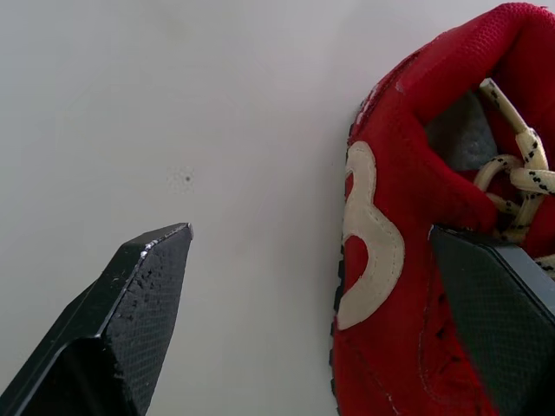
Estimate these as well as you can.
Q: quick q: the surface at 141,271 under 10 cm from the cam? Answer yes or no.
A: yes
Q: How far into the scene is the surface at 362,404, counting from the camera (centimeters)?
A: 11.4
Q: Please tell me whether the surface at 181,74 or the surface at 488,64 is farther from the camera.
A: surface at 181,74
Q: Which of the surface at 528,373 and the surface at 452,283 is at the front, depth-wise?
A: surface at 528,373
Q: From where this photo was taken, how far away is the surface at 472,143 (centimeters)?
A: 10.0
